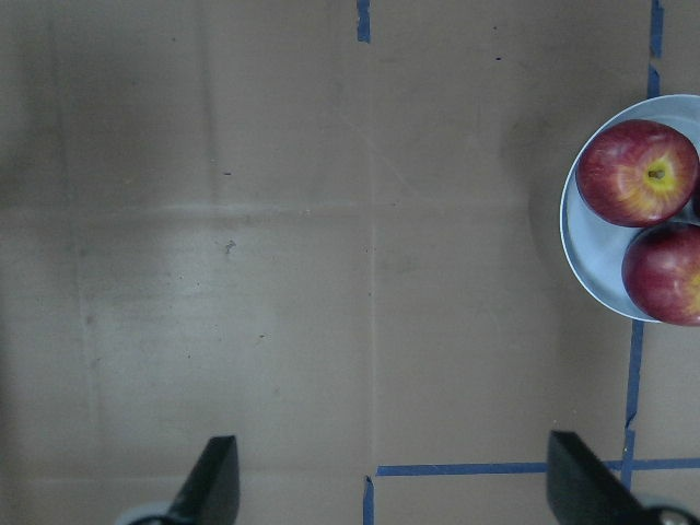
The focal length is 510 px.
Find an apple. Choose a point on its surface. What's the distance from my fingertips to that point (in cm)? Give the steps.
Where the fingertips would meet: pixel (389, 447), depth ≈ 16.0 cm
Apple: pixel (638, 172), depth ≈ 35.3 cm
Ahead = object depth - fingertip depth = 35.3 - 16.0 = 19.3 cm
Right of the fingertips ≈ 18.8 cm
Down from the fingertips ≈ -12.2 cm
Straight-line distance = √(ahead² + right² + down²) = √(19.3² + 18.8² + (-12.2)²) = 29.6 cm
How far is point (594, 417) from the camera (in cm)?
45.7
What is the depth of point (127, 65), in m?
0.406
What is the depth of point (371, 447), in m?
0.460
